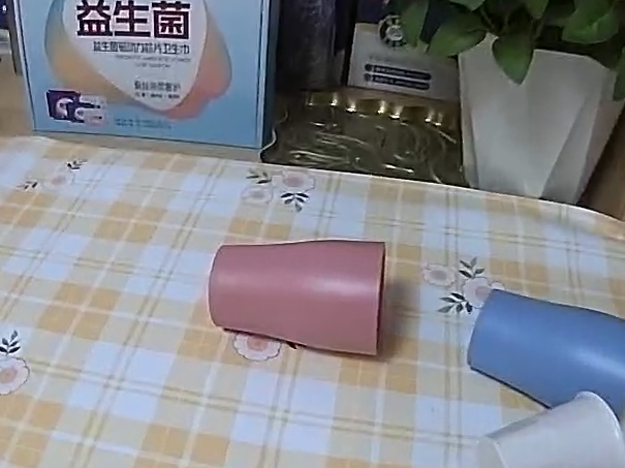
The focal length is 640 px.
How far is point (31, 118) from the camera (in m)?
0.62
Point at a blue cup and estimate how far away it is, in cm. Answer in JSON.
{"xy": [544, 348], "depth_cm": 36.5}
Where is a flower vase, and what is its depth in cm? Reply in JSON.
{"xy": [532, 138], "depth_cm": 51.7}
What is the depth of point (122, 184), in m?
0.52
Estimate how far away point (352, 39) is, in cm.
72.6
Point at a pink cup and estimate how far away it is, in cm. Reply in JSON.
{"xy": [309, 292], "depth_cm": 37.1}
